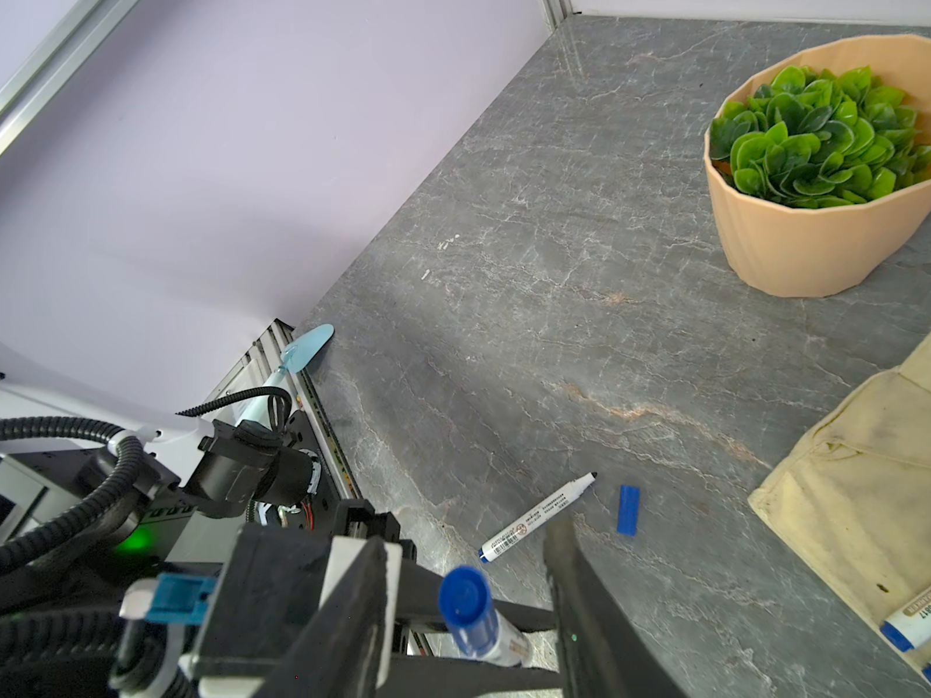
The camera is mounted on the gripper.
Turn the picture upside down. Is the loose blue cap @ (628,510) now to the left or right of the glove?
right
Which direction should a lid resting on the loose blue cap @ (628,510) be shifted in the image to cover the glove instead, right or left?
right
